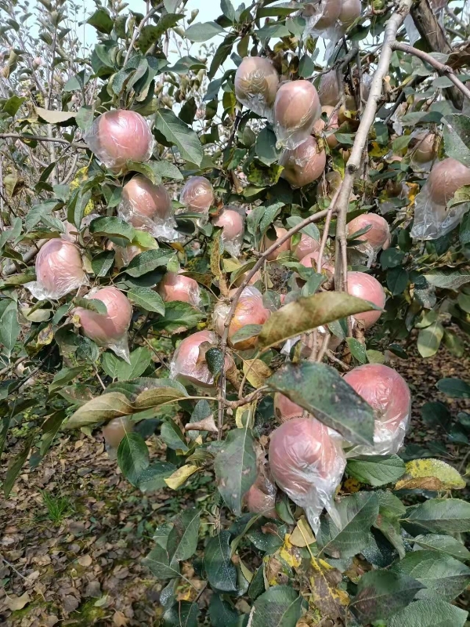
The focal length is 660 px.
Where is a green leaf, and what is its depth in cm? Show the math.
Position in the image: (309, 315)
Edge pixels: (260, 334), (366, 301)
Size in pixels = √((366 − 260)² + (334 − 301)²) = 111 px
True size ≈ 9.0 cm
Distance = focal length × true size ÷ size in pixels = 660 × 9.0 ÷ 111 = 53.5 cm
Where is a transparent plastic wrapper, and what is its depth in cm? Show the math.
Position in the image: (307, 465)
Edge pixels: (293, 418), (317, 530)
Size in pixels = √((317 − 293)² + (530 − 418)²) = 115 px
True size ≈ 11.0 cm
Distance = focal length × true size ÷ size in pixels = 660 × 11.0 ÷ 115 = 63.1 cm
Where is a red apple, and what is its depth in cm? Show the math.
Position in the image: (120, 138)
Edge pixels: (84, 135), (153, 141)
Size in pixels = √((153 − 84)² + (141 − 135)²) = 69 px
True size ≈ 9.6 cm
Distance = focal length × true size ÷ size in pixels = 660 × 9.6 ÷ 69 = 91.8 cm
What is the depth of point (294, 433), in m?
0.63
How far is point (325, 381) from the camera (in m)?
0.52
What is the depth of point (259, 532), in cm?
69.6
